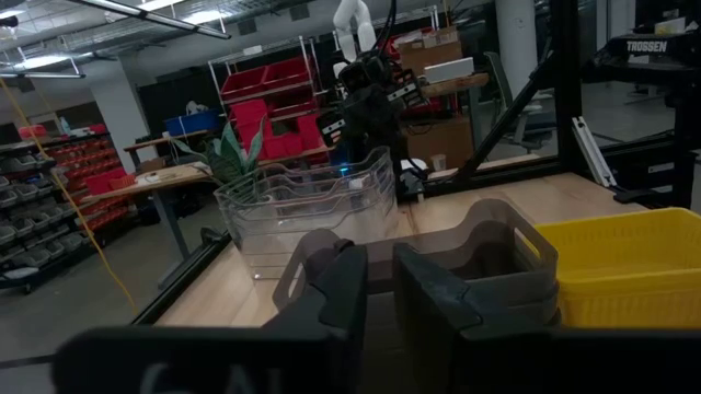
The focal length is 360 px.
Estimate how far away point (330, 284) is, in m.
0.076
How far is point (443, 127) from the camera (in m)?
2.440
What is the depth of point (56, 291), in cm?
302.8
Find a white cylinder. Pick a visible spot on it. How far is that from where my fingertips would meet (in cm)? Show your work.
Where the fingertips would meet: pixel (386, 262), depth ≈ 11.0 cm
White cylinder: pixel (519, 48), depth ≈ 383.8 cm
Forward = object depth - fingertip depth = 383.8 - 11.0 = 372.8 cm
Right of the fingertips ≈ 180.7 cm
Down from the fingertips ≈ -167.6 cm
Straight-line distance = √(forward² + right² + down²) = √(372.8² + 180.7² + (-167.6)²) = 446.9 cm
